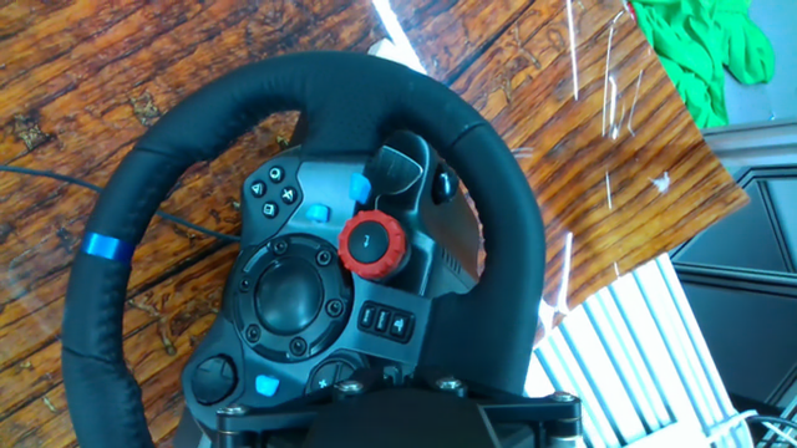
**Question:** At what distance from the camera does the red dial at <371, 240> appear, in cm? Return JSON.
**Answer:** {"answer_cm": 28.8}

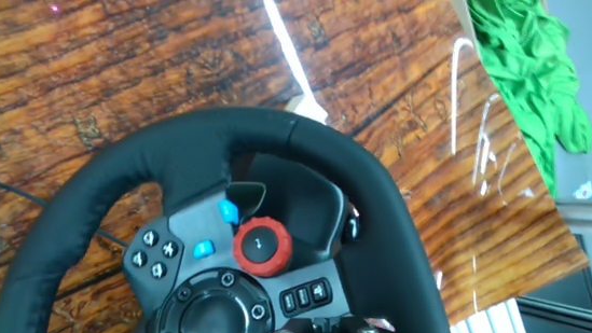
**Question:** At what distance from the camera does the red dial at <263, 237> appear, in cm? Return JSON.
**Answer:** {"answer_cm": 29.4}

